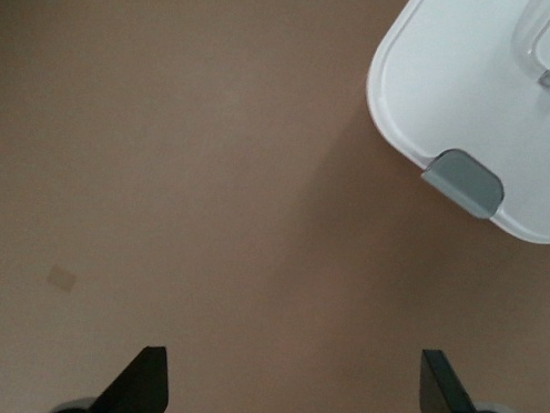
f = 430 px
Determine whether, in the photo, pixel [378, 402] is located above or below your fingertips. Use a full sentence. Pixel [378, 402] appears below the fingertips in the photo.
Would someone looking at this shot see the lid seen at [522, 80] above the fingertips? Yes.
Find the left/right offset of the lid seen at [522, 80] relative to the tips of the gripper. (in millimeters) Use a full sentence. Laterally, the lid seen at [522, 80] lies away from the gripper tips by 163 millimeters right.
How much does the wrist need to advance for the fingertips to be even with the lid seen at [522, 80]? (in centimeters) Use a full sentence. The approach depth from the fingertips to the lid seen at [522, 80] is about 17.7 centimeters.
